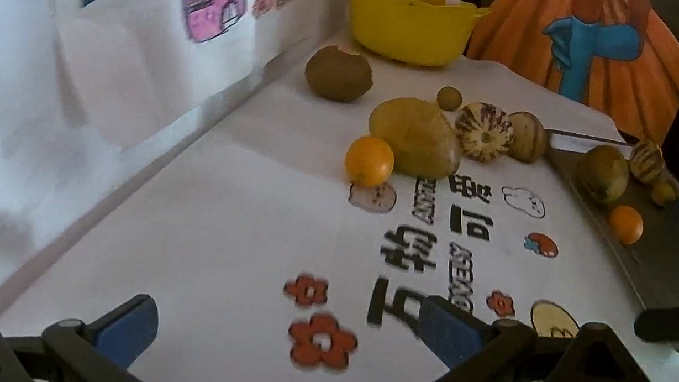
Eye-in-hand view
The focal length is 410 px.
How wide is the small orange at pixel (x=368, y=156) where the fingers would close on it in mm? Return JSON.
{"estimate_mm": 34}
Is it the orange skirt or the small orange at pixel (x=368, y=156) that's farther from the camera? Return JSON.
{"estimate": "orange skirt"}
